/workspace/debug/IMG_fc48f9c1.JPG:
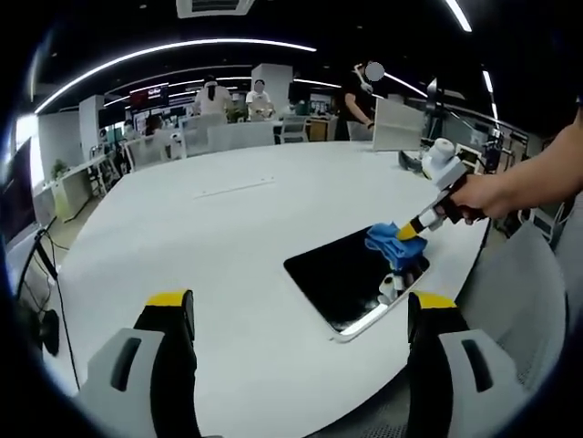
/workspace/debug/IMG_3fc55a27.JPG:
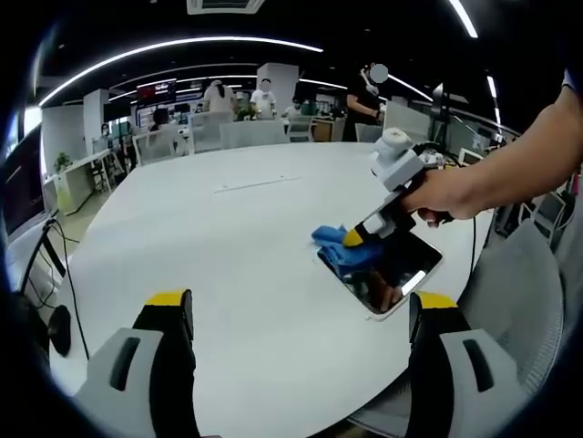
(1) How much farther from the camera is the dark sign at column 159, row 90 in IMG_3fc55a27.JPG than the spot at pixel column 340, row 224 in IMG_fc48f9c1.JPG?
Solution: 126.0 cm
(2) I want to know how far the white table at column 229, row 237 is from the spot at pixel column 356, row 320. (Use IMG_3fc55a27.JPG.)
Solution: roughly 28.7 cm
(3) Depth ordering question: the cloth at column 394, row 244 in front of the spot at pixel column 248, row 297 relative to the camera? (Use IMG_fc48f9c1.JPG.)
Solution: no
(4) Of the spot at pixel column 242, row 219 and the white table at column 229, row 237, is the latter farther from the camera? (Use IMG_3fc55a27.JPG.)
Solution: no
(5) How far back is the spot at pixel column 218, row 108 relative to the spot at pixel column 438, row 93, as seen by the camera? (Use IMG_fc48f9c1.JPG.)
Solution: roughly 66.3 cm
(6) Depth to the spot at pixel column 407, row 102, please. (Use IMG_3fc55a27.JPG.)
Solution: roughly 431.5 cm
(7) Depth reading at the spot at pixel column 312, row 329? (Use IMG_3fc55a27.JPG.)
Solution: roughly 22.1 cm
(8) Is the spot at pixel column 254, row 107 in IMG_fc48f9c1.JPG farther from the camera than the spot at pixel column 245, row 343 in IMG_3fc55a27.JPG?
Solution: yes
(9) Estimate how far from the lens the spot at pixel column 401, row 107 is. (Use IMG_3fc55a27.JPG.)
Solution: roughly 106.5 cm
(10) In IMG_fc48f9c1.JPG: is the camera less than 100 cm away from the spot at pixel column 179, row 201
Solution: yes
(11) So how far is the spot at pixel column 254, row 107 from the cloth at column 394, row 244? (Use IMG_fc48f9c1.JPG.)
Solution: roughly 415.9 cm
